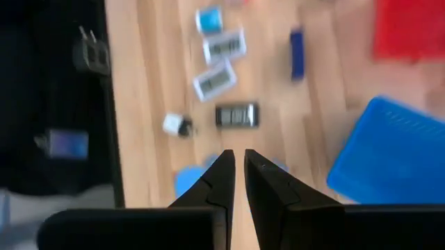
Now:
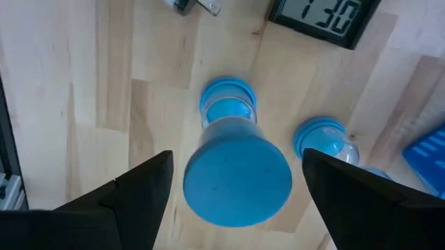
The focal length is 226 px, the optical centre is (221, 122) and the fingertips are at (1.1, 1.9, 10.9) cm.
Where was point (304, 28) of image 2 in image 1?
[235, 126]
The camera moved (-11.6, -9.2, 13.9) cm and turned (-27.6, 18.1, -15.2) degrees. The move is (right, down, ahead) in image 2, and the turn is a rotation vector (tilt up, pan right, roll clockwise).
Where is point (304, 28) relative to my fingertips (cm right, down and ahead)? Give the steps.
Same point in image 1: (235, 126)
Lens distortion: small
Without the rotation = (235, 126) rotated by (27.6, -18.1, 15.2) degrees = (174, 1)
Disparity in x = 174 - 304 = -130 px
Pixels from centre = 174 - 221 = -47 px
Depth = (focal length × move right - pixels from centre × move ahead) / disparity = (226 × (-11.6) - (-47) × 13.9) / (-130) = (-2621.6 - (-653.3)) / (-130) = -1968.3 / (-130) = 15.1 cm
Right of the camera = (x - centre x) × depth / focal length = (304 - 221) × 15.1 / 226 = 5.5 cm
Down from the camera = (y - centre y) × depth / focal length = (28 - 122) × 15.1 / 226 = -6.3 cm
Offset = (right, down, depth) - fingertips = (5.5, -6.3, 15.1) - (1.1, 1.9, 10.9) = (4.4, -8.2, 4.2) cm
Is that point where the fingertips would close? no
